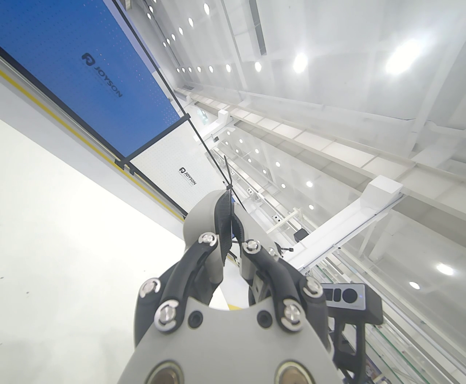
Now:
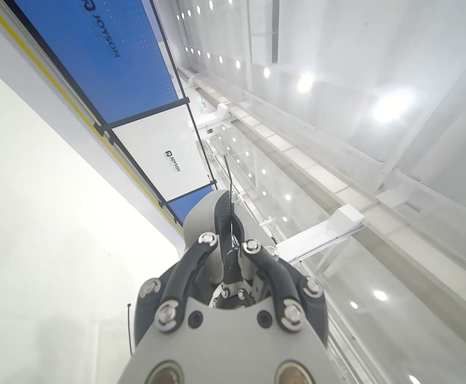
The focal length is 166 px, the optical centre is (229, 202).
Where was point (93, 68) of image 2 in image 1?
[101, 112]
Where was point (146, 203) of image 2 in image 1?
[173, 221]
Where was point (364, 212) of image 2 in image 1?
[401, 179]
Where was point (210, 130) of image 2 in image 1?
[216, 138]
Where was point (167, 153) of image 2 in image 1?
[181, 170]
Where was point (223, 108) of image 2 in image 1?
[223, 113]
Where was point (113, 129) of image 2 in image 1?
[131, 161]
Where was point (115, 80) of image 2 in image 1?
[122, 117]
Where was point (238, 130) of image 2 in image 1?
[243, 131]
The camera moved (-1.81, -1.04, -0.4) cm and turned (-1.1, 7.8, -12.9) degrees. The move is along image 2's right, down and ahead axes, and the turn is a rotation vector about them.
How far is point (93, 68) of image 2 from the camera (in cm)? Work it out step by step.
Match in image 1: (101, 112)
Lens distortion: too large to triangulate
Depth ≈ 153.6 cm
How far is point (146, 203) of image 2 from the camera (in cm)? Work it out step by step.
Match in image 1: (173, 221)
Lens distortion: small
Without the rotation = (173, 221) rotated by (1.1, -7.8, 12.9) degrees = (144, 202)
Parallax in x = 144 - 146 = -2 px, too small to triangulate
Depth ≈ 258.5 cm
